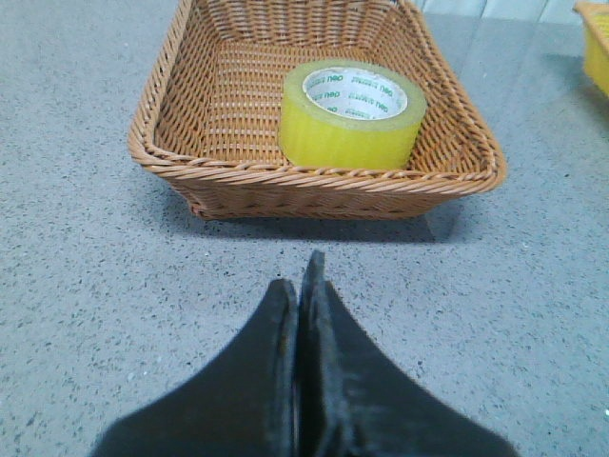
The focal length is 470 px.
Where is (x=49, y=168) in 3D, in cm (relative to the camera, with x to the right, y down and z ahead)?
(-19.1, -2.9, 35.2)

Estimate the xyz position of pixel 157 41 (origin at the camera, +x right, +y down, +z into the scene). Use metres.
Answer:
(-0.167, -0.188, 0.532)

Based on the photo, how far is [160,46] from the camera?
52.4cm

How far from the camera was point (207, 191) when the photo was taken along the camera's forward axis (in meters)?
0.288

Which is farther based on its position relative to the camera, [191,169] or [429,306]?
[429,306]

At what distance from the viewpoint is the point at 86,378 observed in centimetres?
23.7

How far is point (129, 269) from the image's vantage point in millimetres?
290

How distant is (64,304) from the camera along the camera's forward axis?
0.267 metres

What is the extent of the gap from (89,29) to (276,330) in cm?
56.0

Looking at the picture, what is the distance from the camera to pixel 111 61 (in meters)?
0.487

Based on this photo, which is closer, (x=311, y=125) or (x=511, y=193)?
(x=311, y=125)

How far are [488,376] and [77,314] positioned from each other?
23.1 centimetres

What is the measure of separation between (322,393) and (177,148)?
28.3 centimetres

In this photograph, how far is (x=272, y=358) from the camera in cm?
7.4

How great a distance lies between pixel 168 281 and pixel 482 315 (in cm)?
19.5

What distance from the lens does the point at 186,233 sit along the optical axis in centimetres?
31.7

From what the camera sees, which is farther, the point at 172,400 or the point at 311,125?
the point at 311,125

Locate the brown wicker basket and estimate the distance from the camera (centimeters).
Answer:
(239, 182), 26.7 centimeters

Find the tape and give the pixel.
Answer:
(352,113)
